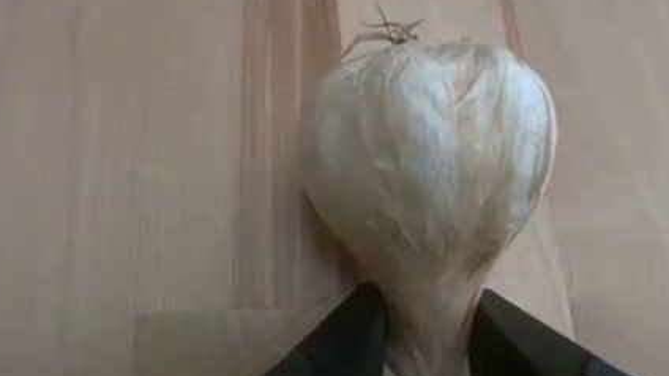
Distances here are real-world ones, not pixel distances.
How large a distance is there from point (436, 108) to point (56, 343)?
0.277 feet

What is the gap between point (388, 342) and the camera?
99 mm

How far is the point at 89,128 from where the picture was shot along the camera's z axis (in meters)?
0.115

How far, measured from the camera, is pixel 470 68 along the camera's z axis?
0.092 meters

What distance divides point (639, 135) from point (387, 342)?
0.265ft

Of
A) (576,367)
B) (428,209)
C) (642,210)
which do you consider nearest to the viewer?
(576,367)

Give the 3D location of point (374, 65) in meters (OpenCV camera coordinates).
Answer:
(0.008, -0.022, 0.094)

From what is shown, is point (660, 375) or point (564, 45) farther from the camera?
point (564, 45)

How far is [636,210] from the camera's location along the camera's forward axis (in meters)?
0.114

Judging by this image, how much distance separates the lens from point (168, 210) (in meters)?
0.110

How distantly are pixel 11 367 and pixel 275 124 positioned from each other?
7.0cm

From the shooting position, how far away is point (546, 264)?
0.357 feet

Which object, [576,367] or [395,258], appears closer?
[576,367]

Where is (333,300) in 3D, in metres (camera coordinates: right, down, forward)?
(0.000, 0.023, 0.105)

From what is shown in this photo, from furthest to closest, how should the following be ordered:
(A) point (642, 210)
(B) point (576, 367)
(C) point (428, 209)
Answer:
1. (A) point (642, 210)
2. (C) point (428, 209)
3. (B) point (576, 367)

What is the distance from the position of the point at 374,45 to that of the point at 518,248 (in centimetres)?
5.9

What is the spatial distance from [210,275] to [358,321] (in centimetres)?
3.7

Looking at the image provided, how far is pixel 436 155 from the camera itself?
88mm

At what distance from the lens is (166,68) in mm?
120

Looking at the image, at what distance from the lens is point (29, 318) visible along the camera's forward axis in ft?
0.335

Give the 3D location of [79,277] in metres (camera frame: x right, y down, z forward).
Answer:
(-0.050, 0.018, 0.105)

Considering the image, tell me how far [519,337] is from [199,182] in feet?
0.235
